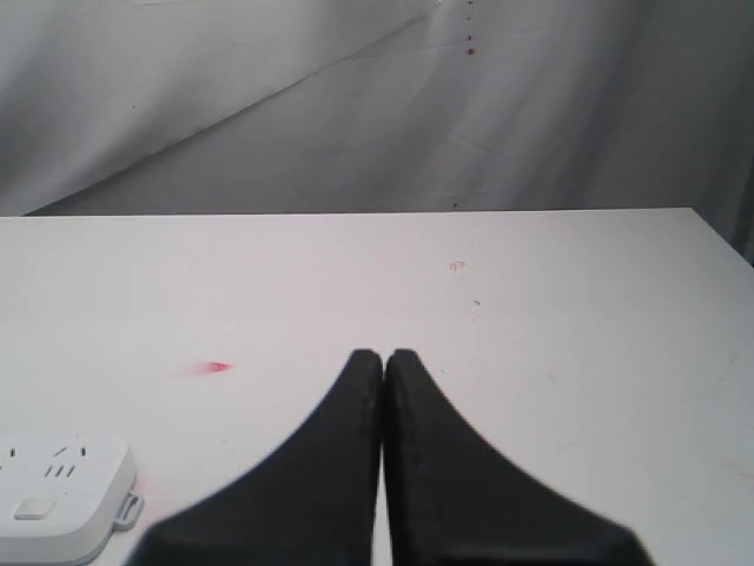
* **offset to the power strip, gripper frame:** left by 162 mm; down by 151 mm; forward by 147 mm
